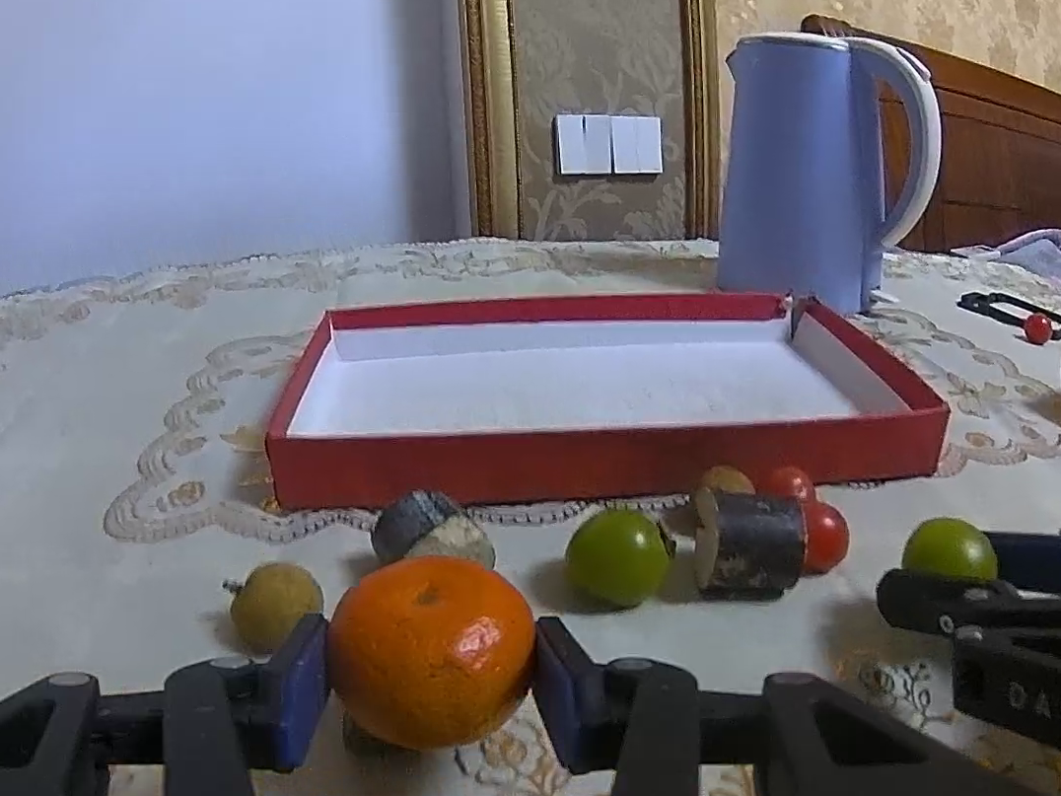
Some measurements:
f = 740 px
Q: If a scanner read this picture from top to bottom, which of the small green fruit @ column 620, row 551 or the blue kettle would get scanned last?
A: The small green fruit
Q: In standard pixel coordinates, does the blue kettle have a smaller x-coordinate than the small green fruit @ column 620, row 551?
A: No
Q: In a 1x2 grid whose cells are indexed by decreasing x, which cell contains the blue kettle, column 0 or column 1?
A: Column 0
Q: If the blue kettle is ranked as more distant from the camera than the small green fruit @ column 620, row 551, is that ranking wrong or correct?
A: Correct
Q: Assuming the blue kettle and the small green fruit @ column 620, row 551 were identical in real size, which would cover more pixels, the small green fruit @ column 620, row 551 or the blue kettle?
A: The small green fruit
